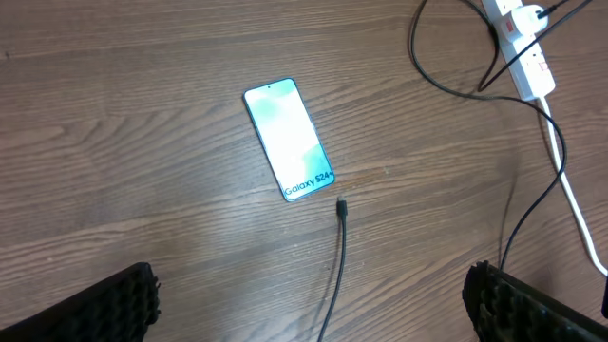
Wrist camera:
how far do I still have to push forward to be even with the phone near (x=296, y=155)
Around 30.8 cm to go.
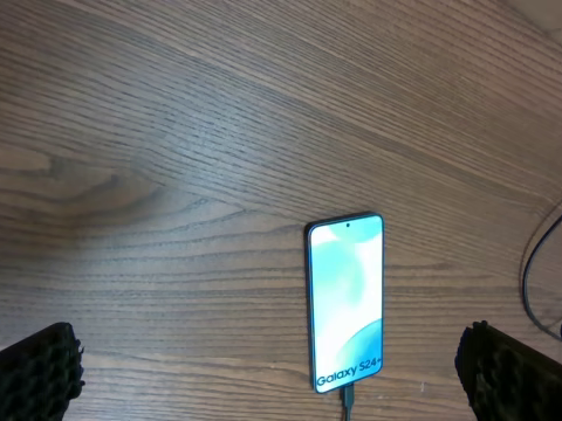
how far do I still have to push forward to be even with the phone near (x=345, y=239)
Around 20.4 cm to go.
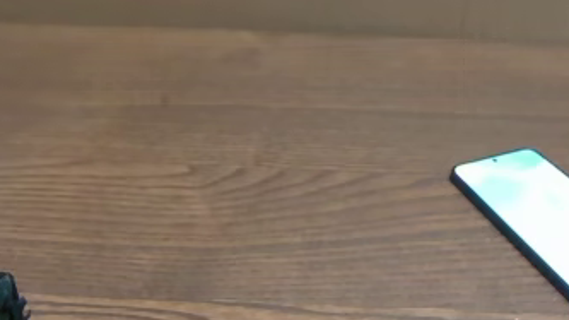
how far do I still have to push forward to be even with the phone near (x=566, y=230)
Around 20.3 cm to go.
